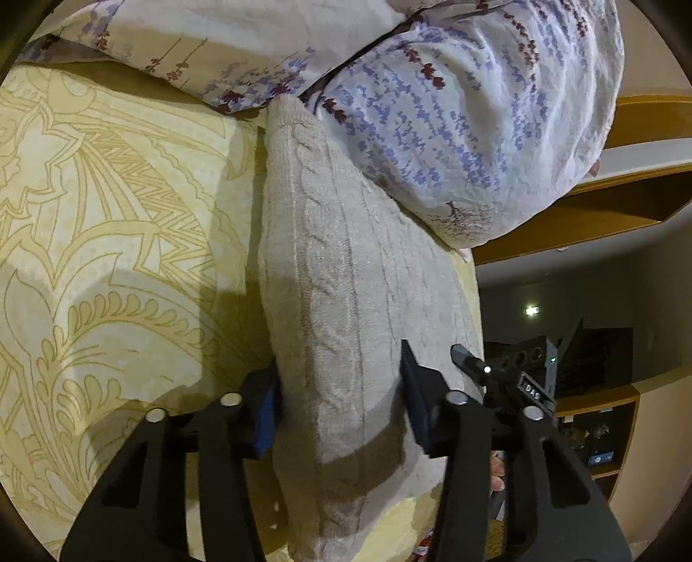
The camera sees the point at (184, 369) at a depth of 9.3 cm.
The camera sees the point at (251, 487) at a depth of 10.2 cm.
The camera sees the point at (256, 267) at a depth of 13.1 cm.
The camera sees the point at (184, 118) at a depth of 10.0 cm.
The camera sees the point at (384, 382) at a depth of 10.0 cm.
The camera sees the point at (391, 100) at a depth of 13.8 cm.
The depth of the point at (512, 394) is 19.3 cm.
Taking depth into account, the point at (256, 267) and the point at (251, 487) are 11.4 cm apart.
